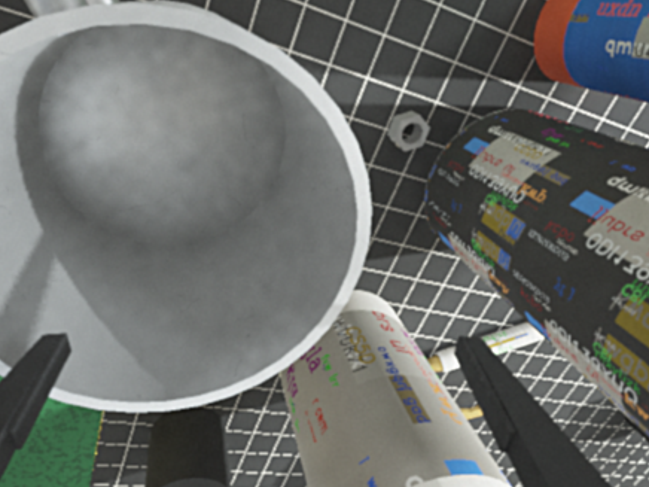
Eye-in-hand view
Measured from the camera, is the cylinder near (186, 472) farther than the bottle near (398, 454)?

Yes

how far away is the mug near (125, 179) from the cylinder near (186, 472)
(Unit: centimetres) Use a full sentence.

The 3D distance between the cylinder near (186, 472) and the mug near (125, 179) comes to 12.8cm.

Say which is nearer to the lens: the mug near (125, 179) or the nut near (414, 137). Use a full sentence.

In the depth comparison of the mug near (125, 179) and the nut near (414, 137), the closer one is the mug.

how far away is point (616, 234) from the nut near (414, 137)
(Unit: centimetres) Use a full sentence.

Taking depth into account, the nut near (414, 137) and point (616, 234) are 8.0cm apart.

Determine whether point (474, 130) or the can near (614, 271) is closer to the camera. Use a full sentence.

From the camera's viewpoint, the closer of point (474, 130) and the can near (614, 271) is the can near (614, 271).

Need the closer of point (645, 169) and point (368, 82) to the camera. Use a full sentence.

Comparing how far point (645, 169) and point (368, 82) are from the camera, the nearer is point (645, 169).

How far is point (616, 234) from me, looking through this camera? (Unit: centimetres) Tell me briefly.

Looking through the camera, point (616, 234) is about 12.0cm away.

